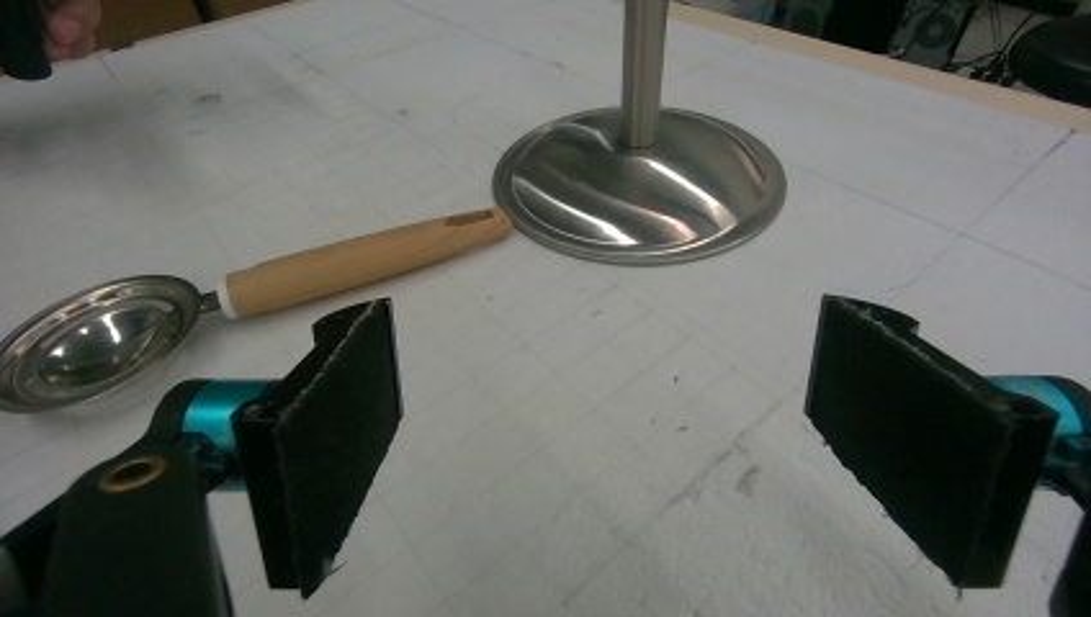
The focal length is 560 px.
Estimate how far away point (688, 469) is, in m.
0.17
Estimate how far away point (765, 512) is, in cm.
15.7
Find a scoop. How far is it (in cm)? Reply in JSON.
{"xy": [88, 343], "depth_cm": 21.6}
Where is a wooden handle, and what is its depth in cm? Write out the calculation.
Location: (302, 276)
Edge pixels: (220, 299), (508, 221)
Size in the image = sqrt((508 - 220)**2 + (299 - 221)**2) = 298 px
Actual size ~ 12.1 cm
Depth = focal length * actual size / size in the image = 560 * 12.1 / 298 = 22.7 cm
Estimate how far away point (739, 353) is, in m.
0.20
